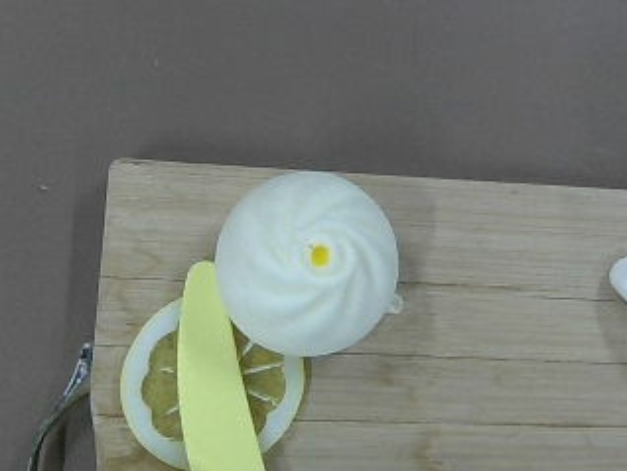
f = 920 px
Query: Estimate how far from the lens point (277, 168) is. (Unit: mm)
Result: 324 millimetres.
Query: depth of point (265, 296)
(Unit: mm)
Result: 283 millimetres.
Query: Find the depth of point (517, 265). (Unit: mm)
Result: 325 millimetres.
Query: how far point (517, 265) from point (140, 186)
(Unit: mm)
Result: 134 millimetres.
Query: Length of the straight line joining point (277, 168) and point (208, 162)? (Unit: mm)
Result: 28 millimetres.
